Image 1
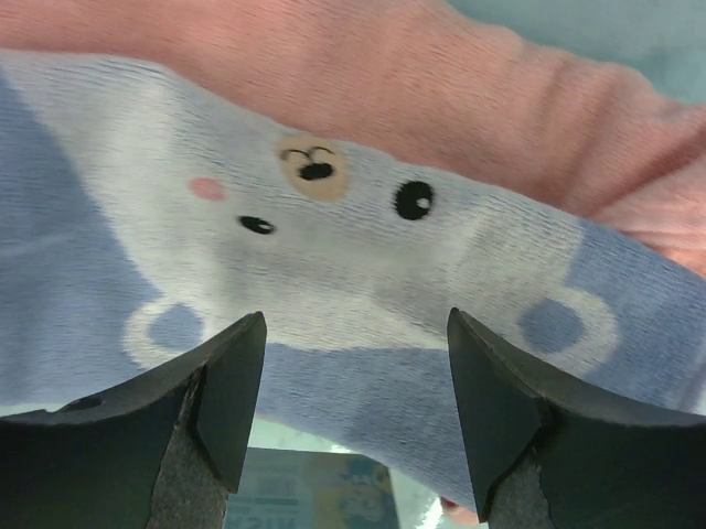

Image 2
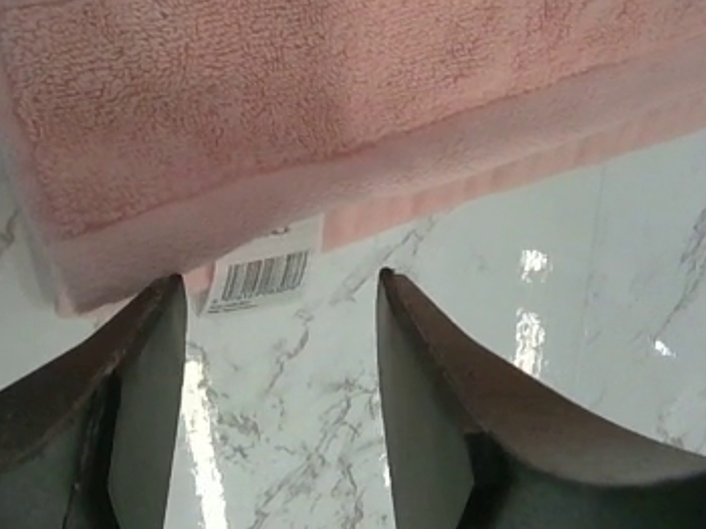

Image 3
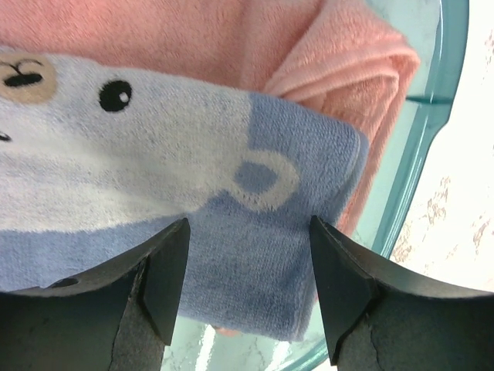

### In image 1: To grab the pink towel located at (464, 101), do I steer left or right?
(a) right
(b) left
a

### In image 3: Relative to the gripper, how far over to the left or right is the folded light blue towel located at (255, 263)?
Right by 0.4 centimeters

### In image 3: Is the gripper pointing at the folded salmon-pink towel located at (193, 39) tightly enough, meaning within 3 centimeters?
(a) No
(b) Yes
a

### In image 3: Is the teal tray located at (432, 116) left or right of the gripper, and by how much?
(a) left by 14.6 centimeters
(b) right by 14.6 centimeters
b

